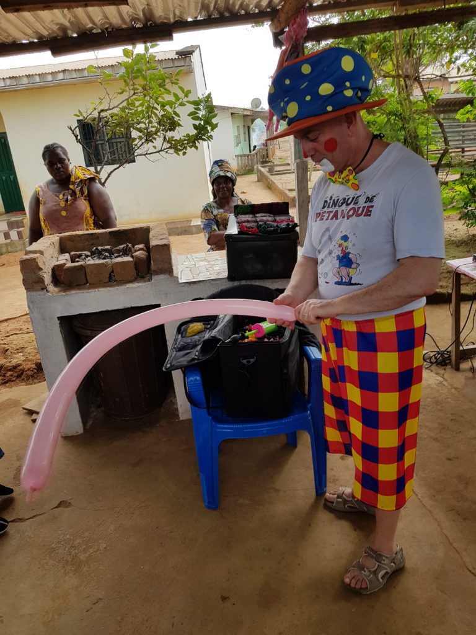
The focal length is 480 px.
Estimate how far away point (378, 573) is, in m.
1.742
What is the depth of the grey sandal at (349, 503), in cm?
216.6
